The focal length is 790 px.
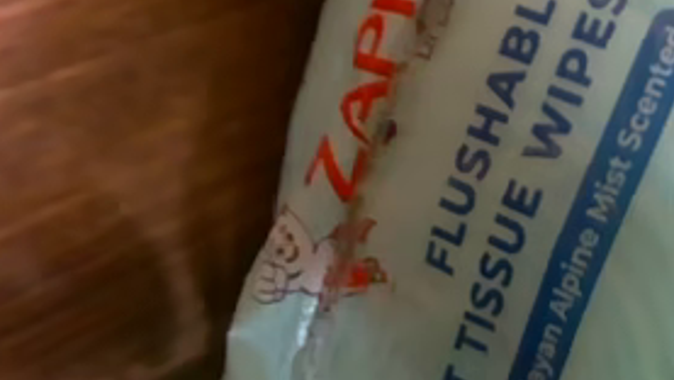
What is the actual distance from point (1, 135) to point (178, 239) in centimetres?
2.6

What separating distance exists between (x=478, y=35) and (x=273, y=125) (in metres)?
0.04

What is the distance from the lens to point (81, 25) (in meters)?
0.09

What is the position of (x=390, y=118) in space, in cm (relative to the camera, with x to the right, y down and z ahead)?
(0.6, -0.7, 7.8)

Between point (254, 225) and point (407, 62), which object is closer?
point (407, 62)

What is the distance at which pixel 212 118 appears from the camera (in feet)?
0.34

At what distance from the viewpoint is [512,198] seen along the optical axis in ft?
0.23

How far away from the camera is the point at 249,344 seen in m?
0.09

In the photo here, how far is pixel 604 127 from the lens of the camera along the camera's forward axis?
0.07 metres

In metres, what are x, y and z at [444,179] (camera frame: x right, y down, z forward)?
(0.010, -0.001, 0.075)

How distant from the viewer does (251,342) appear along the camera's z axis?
0.09 meters

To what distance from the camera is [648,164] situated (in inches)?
2.60

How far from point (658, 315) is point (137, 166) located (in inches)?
2.48

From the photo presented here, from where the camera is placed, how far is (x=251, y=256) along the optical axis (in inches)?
4.49

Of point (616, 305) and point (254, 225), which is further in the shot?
point (254, 225)

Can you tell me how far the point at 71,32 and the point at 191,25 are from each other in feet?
0.04

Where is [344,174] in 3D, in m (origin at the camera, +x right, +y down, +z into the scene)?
(0.001, -0.002, 0.083)

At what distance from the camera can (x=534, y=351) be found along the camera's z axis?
7.2 centimetres

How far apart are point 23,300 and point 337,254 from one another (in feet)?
0.13

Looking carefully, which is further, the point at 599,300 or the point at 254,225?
the point at 254,225
